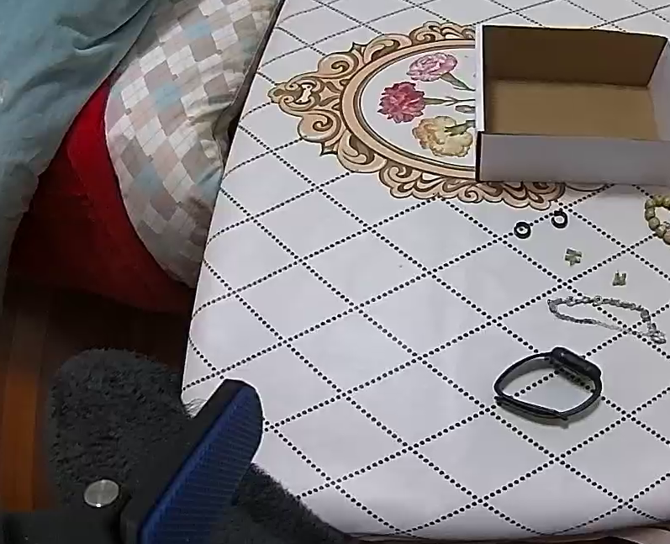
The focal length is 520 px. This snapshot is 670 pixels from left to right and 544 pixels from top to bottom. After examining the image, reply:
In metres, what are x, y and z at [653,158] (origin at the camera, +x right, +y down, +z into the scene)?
(0.245, -0.088, 0.339)

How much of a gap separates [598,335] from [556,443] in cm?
8.9

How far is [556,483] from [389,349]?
0.158 meters

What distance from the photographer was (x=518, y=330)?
1.199ft

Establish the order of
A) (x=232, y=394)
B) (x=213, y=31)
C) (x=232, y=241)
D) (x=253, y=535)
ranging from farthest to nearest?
(x=213, y=31) → (x=232, y=241) → (x=253, y=535) → (x=232, y=394)

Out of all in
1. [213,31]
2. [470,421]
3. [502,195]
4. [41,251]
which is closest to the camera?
[470,421]

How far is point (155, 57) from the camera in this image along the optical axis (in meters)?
0.497

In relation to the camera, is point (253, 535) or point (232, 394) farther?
point (253, 535)

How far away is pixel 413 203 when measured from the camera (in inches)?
16.55

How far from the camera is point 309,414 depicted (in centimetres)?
38.0

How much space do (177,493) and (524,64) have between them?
1.486ft

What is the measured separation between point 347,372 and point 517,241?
0.167 m

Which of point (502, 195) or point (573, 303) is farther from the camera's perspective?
point (502, 195)

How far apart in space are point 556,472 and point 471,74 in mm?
362

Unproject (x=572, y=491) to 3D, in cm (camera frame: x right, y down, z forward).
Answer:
(15.9, 16.1, 31.6)

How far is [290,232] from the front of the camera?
1.432ft

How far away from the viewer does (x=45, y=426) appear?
1.078 feet

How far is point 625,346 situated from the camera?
13.38 inches

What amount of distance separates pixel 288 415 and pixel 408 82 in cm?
31.8

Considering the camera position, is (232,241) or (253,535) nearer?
(253,535)

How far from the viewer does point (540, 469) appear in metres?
0.327

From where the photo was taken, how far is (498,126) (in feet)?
1.397

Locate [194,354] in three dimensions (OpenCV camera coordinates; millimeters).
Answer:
(-119, 68, 418)
